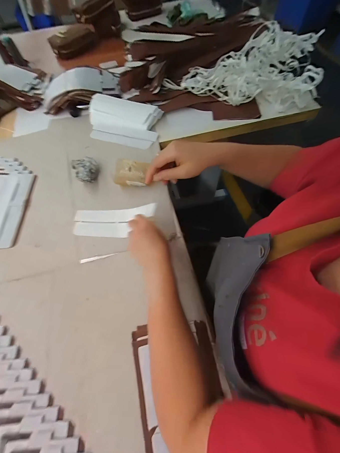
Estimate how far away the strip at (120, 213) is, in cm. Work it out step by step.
Endpoints: (74, 219), (155, 211)
Physical span ≈ 19.8 cm
Span in the image = √((155 − 74)² + (219 − 211)²) = 81 px
Focal length ≈ 190 px
Distance = focal length × physical span / span in the image = 190 × 19.8 / 81 = 46.4 cm
